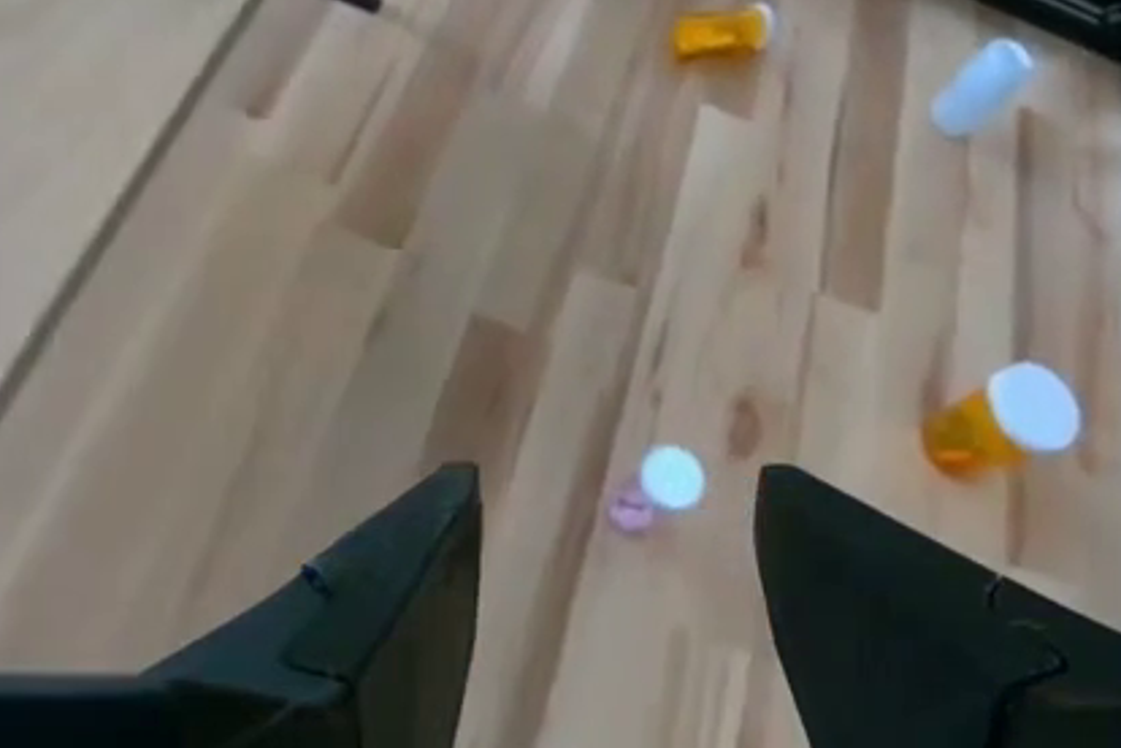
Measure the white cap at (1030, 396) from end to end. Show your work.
True span ≈ 4.6 cm
Endpoints: (1014, 364), (1057, 451)
Span in the image = √((1057 - 1014)² + (451 - 364)²) = 97 px
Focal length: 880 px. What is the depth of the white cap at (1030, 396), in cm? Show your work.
Distance from the camera = focal length × true span / span in the image = 880 × 4.6 / 97 = 41.7 cm
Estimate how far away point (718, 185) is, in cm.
51.8
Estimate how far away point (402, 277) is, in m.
0.44
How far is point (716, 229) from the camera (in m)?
0.50
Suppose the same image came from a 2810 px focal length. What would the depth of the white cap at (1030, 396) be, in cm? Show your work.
Distance from the camera = focal length × true span / span in the image = 2810 × 4.6 / 97 = 133.3 cm
